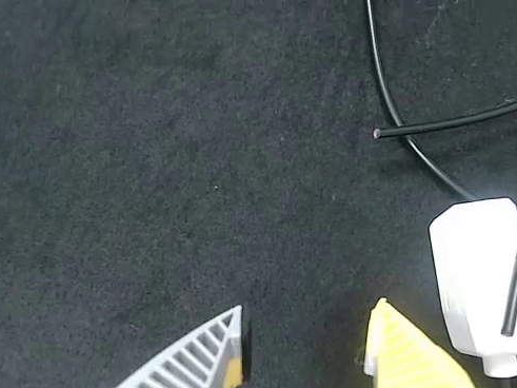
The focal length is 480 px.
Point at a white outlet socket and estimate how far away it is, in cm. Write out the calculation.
Location: (481, 278)
Endpoints: (469, 201), (500, 377)
Apparent size = sqrt((500 - 469)^2 + (377 - 201)^2) = 179 px
Physical size: about 5.7 cm
Distance = focal length * physical size / apparent size = 480 * 5.7 / 179 = 15.3 cm
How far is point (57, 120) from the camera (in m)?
0.190
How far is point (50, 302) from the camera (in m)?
0.177
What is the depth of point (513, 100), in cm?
18.7
